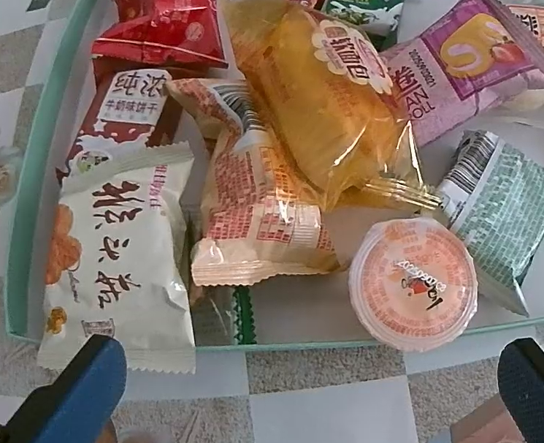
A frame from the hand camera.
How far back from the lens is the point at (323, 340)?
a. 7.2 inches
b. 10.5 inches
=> a. 7.2 inches
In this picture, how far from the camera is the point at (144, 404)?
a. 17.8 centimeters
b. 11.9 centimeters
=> a. 17.8 centimeters
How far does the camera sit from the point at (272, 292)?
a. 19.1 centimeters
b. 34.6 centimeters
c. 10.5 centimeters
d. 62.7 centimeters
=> a. 19.1 centimeters
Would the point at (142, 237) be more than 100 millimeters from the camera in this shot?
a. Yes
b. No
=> a. Yes
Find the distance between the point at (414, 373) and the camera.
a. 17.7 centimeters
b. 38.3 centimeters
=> a. 17.7 centimeters
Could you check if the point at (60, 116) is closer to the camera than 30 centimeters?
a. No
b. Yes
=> b. Yes
